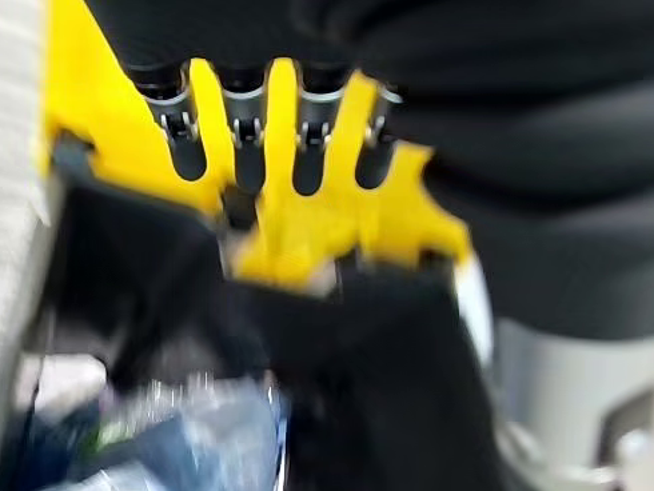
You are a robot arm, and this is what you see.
> State how much farther from the camera the spot at (418,414) is than the spot at (195,171). Answer in mm. Roughly is fine. Write numbers in words.
Two hundred thirty-seven millimetres
> Verify: the spot at (579,347) has smaller depth from the camera than the spot at (494,71). (yes/no)
No
> Say the depth of the spot at (514,322). Answer in mm. Roughly is fine. Write numbers in words.
One hundred seven millimetres
> I'd like the distance from the camera to the spot at (597,330). Answer in mm. Roughly is fine. Write numbers in words.
Ninety-six millimetres
> What distance separates the spot at (603,251) from the camera? Answer in mm. Roughly is fine. Write numbers in words.
Seventy-seven millimetres
> Straight-line distance, the spot at (579,347) to the spot at (603,251)? Answer in mm. Roughly is fine. Write numbers in words.
Thirty-five millimetres
